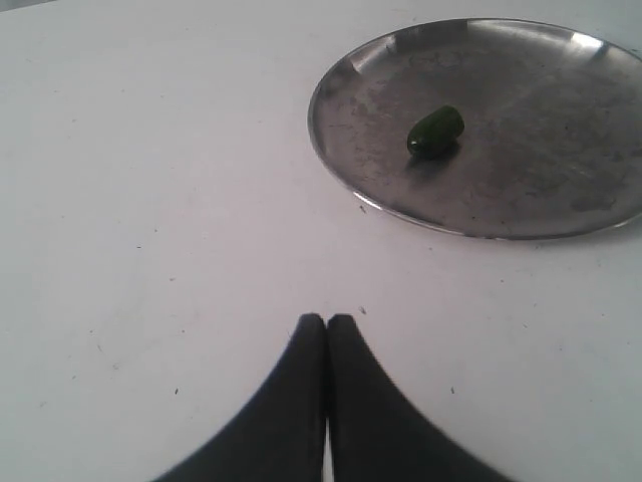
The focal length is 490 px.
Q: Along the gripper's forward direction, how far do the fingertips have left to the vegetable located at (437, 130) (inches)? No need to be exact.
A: 9 inches
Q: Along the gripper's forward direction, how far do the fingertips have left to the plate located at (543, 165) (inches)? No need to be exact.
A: 8 inches
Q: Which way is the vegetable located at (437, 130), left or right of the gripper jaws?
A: Right
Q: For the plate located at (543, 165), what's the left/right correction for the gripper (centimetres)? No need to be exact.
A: 14 centimetres to the right
